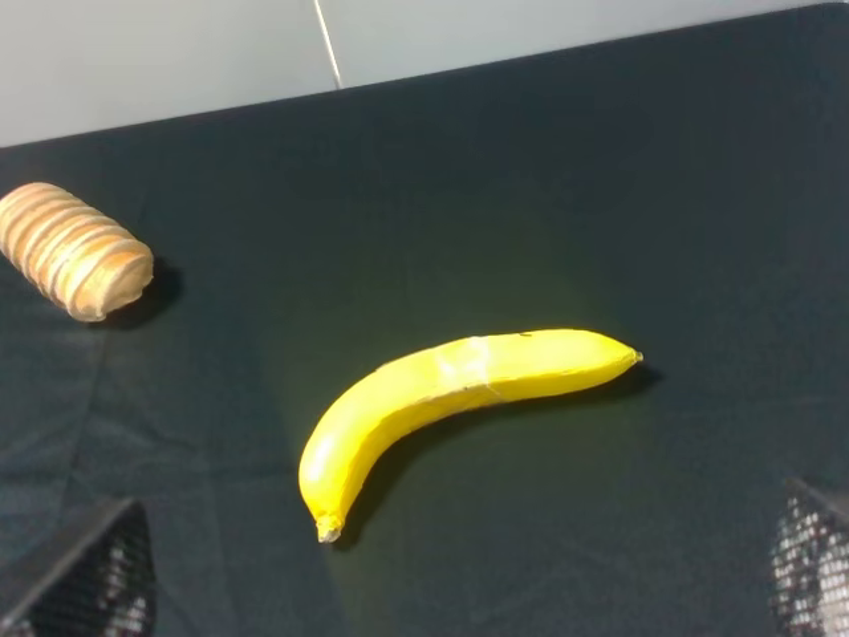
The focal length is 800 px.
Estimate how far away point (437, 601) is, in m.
0.379
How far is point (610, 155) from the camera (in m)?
0.578
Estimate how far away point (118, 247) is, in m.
0.521
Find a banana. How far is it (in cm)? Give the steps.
Position in the image: (453, 384)
Edges: (299, 487), (573, 329)
Size in pixels = sqrt((573 - 299)^2 + (487 - 329)^2) = 316 px
Physical size ≈ 16.7 cm
Depth = focal length * physical size / size in pixels = 800 * 16.7 / 316 = 42.3 cm
